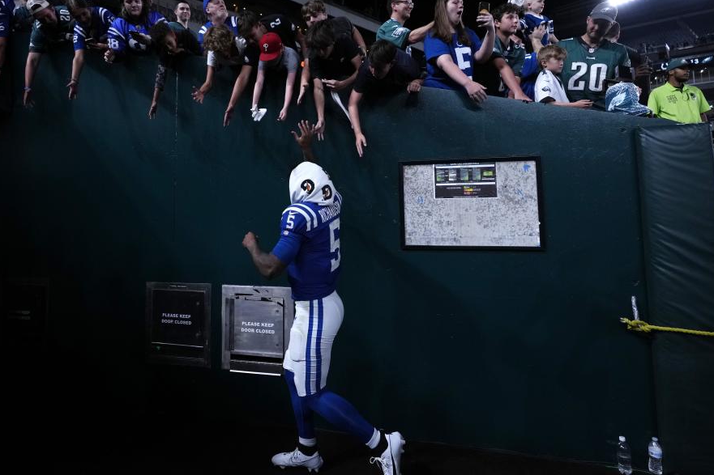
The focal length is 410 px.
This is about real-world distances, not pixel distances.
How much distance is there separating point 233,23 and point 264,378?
147 inches

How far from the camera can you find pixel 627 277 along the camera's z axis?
2.67 meters

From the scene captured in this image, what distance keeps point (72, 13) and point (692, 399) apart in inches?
214

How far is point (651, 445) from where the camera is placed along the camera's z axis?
8.37ft

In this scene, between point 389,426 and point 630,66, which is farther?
point 630,66

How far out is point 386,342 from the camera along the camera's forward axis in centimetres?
308

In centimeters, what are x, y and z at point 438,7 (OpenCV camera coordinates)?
(65, -184, 328)

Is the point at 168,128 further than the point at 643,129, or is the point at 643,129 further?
the point at 168,128

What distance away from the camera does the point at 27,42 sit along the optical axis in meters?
3.87

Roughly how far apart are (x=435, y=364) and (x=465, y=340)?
0.29m

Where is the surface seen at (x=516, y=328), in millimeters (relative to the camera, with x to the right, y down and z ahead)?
(1120, 643, 2845)

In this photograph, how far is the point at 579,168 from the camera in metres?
2.76

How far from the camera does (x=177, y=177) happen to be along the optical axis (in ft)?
11.7

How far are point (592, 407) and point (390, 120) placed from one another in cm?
245

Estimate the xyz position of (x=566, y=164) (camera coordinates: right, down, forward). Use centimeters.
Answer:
(143, -50, 278)

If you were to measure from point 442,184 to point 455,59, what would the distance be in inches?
40.9

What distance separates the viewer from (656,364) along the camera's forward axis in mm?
2576

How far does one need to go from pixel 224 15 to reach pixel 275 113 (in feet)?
5.90

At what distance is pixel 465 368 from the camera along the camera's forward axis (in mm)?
2919

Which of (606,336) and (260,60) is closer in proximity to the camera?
(606,336)

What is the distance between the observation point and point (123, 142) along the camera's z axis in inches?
145
